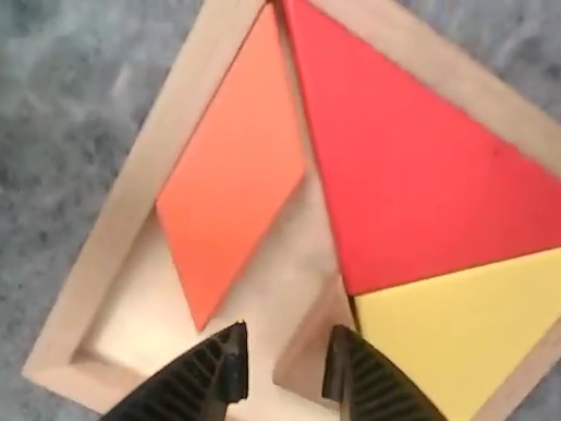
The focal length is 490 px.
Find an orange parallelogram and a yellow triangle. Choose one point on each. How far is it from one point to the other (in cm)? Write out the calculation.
Orange parallelogram: at (227, 203), depth: about 11.3 cm
Yellow triangle: at (463, 327), depth: about 12.6 cm
Difference in the image plane: about 6.6 cm
Depth difference = 12.6 - 11.3 = 1.3 cm
Total distance = sqrt(difference in the image plane^2 + depth difference^2) = sqrt(6.6^2 + 1.3^2) = 6.7 cm
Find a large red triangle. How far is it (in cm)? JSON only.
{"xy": [419, 164], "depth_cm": 11.1}
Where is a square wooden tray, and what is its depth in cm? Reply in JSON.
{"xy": [124, 252], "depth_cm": 11.9}
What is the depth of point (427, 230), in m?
0.116
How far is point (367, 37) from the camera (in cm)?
10.3
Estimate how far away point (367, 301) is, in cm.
12.3
